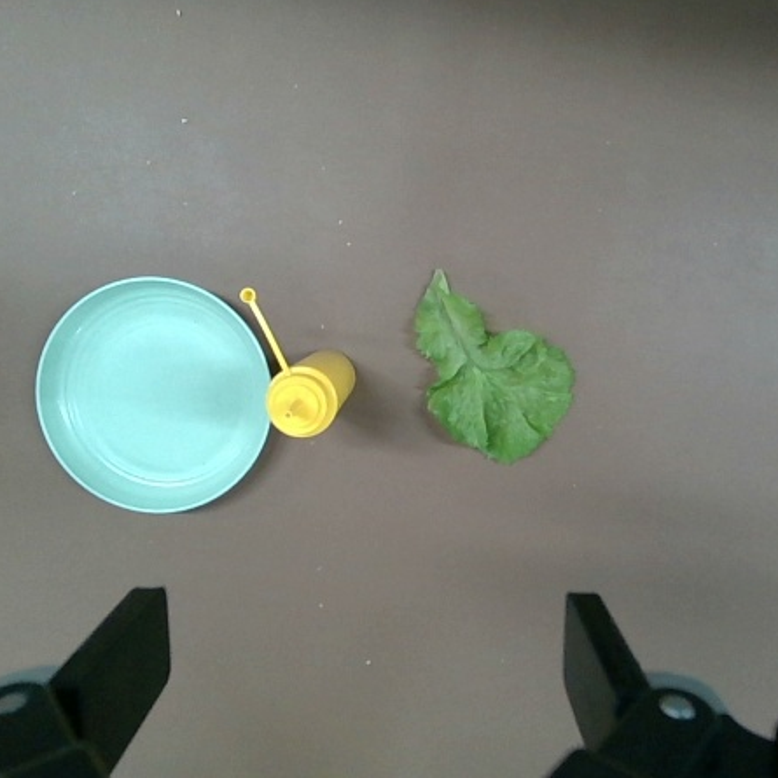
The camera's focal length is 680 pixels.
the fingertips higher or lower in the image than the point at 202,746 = higher
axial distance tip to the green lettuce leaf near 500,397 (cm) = 41
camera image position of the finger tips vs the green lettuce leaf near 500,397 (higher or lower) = lower
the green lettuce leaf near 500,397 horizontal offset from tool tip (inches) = right by 3
